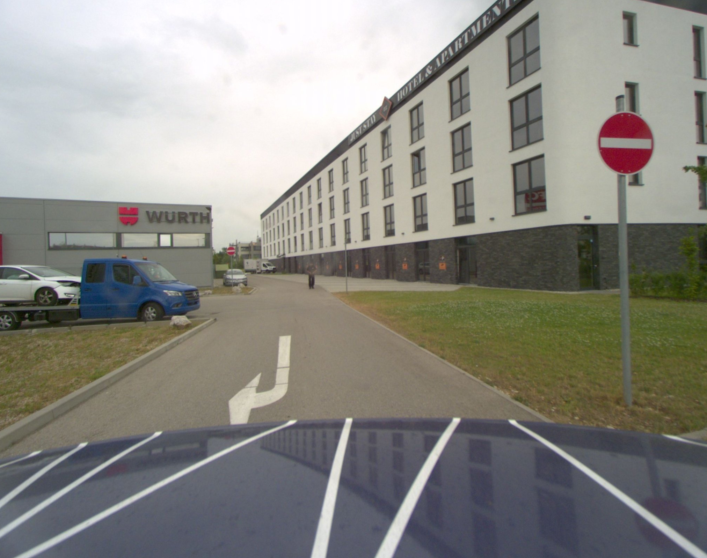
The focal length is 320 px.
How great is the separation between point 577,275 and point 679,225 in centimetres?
671

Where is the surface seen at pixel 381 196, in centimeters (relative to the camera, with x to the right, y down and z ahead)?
(242, -696, 2656)

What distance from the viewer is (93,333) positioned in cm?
988

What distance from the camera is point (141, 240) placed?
2322 cm

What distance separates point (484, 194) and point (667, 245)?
27.4 ft

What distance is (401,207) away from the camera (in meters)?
24.0

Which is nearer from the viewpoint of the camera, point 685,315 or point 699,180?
point 685,315

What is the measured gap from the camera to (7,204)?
19.9 metres

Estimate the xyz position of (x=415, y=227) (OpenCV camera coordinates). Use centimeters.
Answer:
(447, -380, 2291)

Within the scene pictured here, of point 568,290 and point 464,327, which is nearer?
point 464,327

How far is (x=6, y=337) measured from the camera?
31.6ft

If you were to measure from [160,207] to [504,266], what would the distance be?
23.9 metres

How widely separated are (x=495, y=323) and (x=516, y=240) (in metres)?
9.23

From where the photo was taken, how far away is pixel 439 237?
20.3m

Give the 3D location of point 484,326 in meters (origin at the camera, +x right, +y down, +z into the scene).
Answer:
(3.12, 1.11, 7.69)

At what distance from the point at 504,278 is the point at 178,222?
22.9 metres

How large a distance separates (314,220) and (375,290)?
25970 mm

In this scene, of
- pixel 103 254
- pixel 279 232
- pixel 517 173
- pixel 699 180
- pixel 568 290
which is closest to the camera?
pixel 699 180

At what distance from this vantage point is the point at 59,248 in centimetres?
2123

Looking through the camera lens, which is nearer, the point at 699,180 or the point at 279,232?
the point at 699,180

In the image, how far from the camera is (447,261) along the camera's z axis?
1994 cm

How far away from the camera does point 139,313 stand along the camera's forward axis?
10.5m

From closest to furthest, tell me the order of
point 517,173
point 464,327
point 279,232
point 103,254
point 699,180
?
1. point 464,327
2. point 699,180
3. point 517,173
4. point 103,254
5. point 279,232
